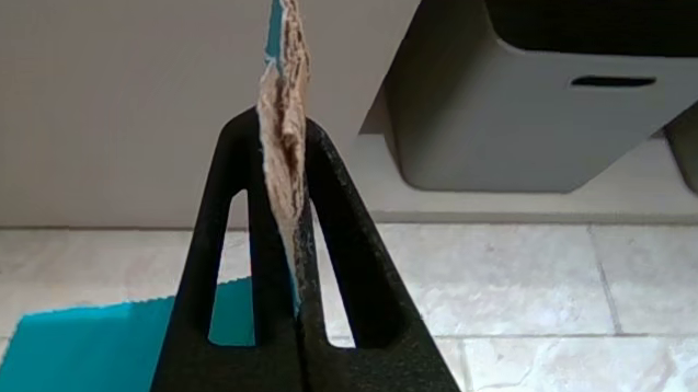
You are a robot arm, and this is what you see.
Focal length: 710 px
Depth comparison of point x=464, y=64 and point x=149, y=12: the farther is point x=464, y=64.
A straight line from point x=561, y=113 to point x=673, y=208 would be 12.2 in long.
Between point x=447, y=58 and point x=464, y=64, the distance is 1.6 in.
Comparing point x=595, y=15 with point x=447, y=58, the object at greater depth is point x=595, y=15.
